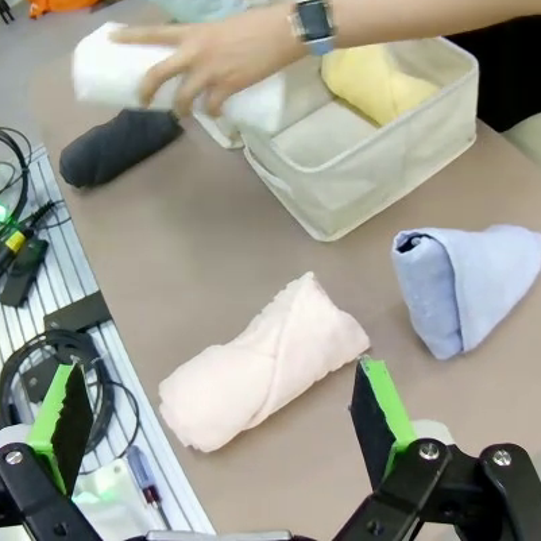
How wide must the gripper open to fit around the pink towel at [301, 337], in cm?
The width of the pink towel at [301, 337] is 8.6 cm.
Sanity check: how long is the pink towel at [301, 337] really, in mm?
The estimated length of the pink towel at [301, 337] is 207 mm.
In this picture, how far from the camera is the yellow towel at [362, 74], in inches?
The camera sees the yellow towel at [362, 74] at a depth of 25.4 in.
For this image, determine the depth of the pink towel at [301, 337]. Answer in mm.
The pink towel at [301, 337] is at a depth of 474 mm.
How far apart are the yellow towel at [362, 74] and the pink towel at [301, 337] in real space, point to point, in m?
The distance of the yellow towel at [362, 74] from the pink towel at [301, 337] is about 0.383 m.
